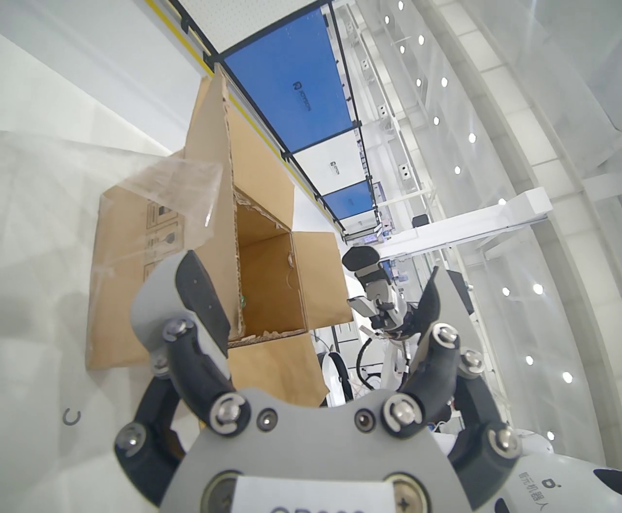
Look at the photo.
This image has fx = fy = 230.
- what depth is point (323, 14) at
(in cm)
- 183.0 centimetres
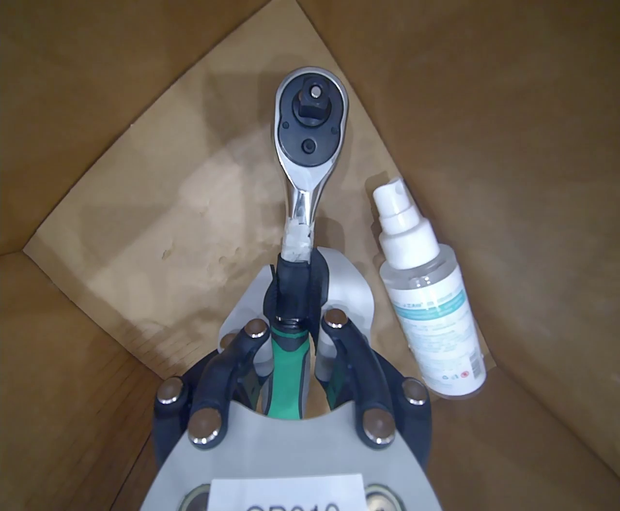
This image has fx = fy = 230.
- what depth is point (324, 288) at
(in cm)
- 9.8 centimetres
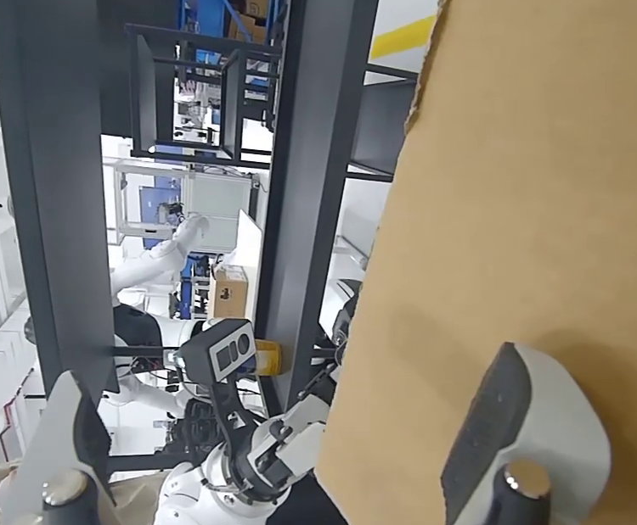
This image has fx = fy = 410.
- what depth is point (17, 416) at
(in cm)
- 422.7 centimetres
